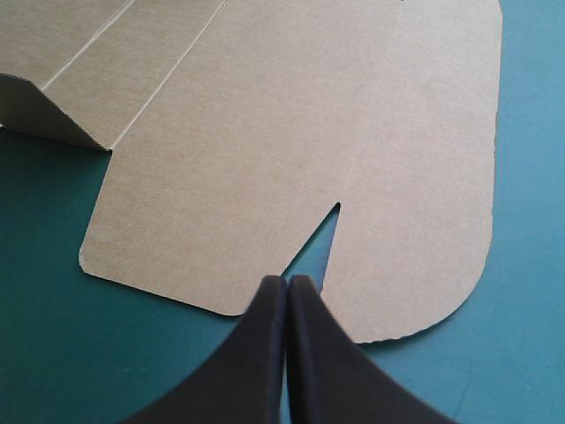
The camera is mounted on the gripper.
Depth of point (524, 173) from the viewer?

0.317 m.

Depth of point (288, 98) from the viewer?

0.359 m.

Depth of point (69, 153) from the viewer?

0.323 m.

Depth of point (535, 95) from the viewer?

0.368 m.

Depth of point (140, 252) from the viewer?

0.272 m.

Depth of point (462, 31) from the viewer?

0.420 m.

